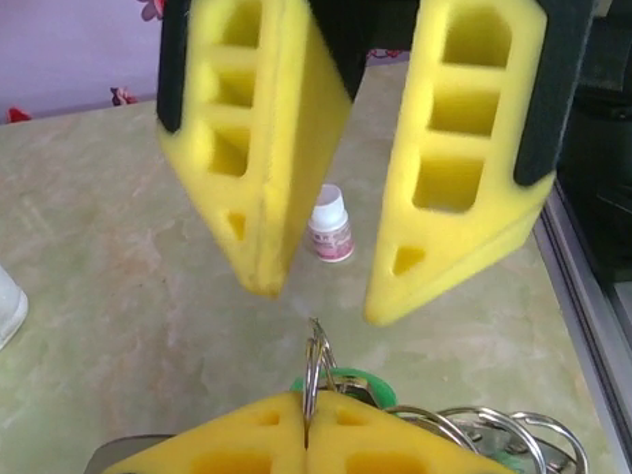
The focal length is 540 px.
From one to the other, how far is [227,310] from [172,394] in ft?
0.223

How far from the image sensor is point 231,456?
72 millimetres

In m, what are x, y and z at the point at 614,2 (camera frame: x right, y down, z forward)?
(0.161, -0.127, 0.287)

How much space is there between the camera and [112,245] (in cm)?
45.4

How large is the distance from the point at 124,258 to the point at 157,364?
0.125 m

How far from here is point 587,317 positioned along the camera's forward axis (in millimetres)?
317

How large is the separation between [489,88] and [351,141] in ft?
1.410

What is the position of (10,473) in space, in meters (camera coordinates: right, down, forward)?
(-0.175, 0.135, 0.304)

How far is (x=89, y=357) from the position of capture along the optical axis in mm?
361

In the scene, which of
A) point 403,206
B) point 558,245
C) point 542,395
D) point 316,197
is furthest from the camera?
point 558,245

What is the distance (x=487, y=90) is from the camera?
84mm

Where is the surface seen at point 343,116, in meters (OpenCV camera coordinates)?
(0.007, -0.031, 0.140)

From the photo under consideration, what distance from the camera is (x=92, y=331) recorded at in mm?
379

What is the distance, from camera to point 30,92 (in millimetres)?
748

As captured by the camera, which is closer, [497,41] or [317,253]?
[497,41]

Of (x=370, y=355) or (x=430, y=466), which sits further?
(x=370, y=355)

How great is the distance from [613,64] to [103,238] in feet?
1.320

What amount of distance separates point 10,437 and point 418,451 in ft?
1.097

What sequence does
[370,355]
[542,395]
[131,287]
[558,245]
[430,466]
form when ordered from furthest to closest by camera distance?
1. [131,287]
2. [558,245]
3. [370,355]
4. [542,395]
5. [430,466]

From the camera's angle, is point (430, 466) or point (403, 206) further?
point (403, 206)

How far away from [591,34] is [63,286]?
0.408 metres

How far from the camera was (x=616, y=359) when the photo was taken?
29.2cm

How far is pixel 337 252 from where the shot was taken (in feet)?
1.252
